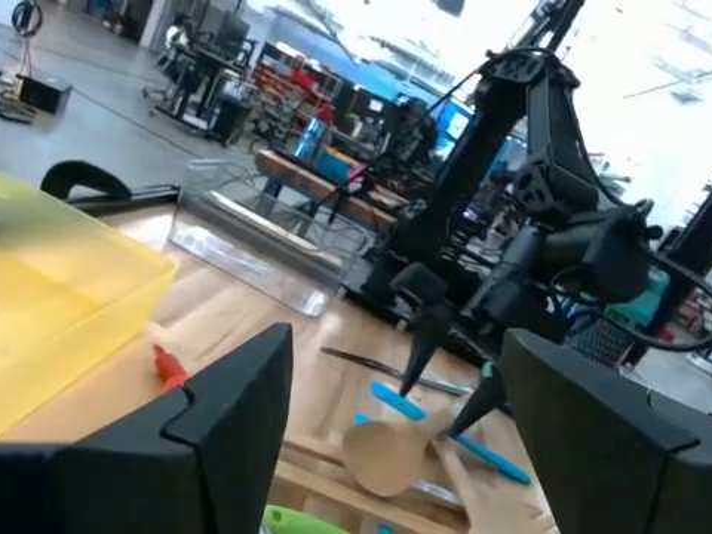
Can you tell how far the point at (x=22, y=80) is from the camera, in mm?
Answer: Approximately 3597 millimetres.
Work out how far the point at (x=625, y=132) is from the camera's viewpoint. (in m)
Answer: Approximately 4.380 metres.
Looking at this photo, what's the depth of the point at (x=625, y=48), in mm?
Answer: Approximately 4301 millimetres.
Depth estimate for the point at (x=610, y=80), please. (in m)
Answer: Approximately 4.381 metres.
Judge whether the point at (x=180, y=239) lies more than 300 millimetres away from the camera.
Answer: Yes.
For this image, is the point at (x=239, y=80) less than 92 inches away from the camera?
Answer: No.
